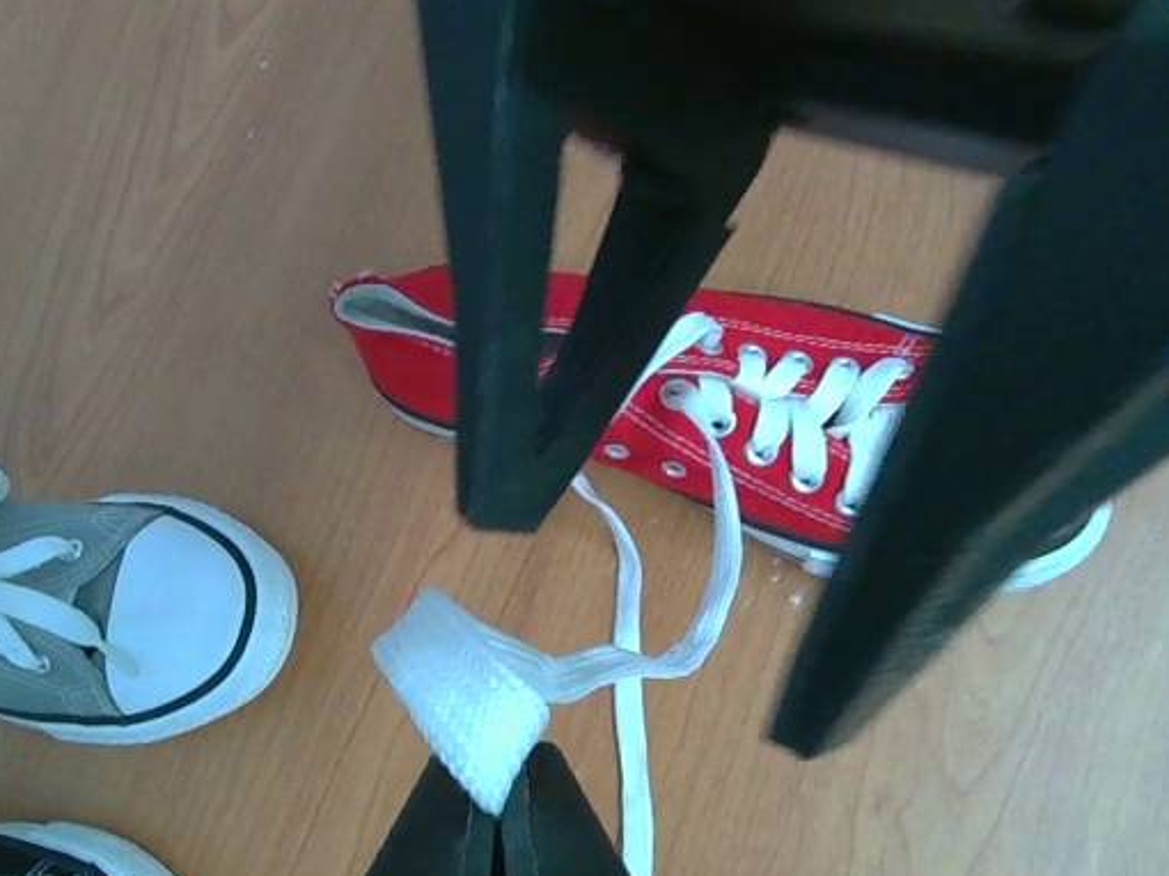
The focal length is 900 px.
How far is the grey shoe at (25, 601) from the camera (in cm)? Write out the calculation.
Real size: about 8.0 cm
Opposite edges: (5, 720), (42, 503)
Apparent size = sqrt((42 - 5)^2 + (720 - 503)^2) = 220 px
Distance from the camera = focal length * real size / apparent size = 900 * 8.0 / 220 = 32.7 cm
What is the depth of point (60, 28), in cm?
43.1
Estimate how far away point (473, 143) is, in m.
0.111
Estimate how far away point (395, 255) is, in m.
0.371
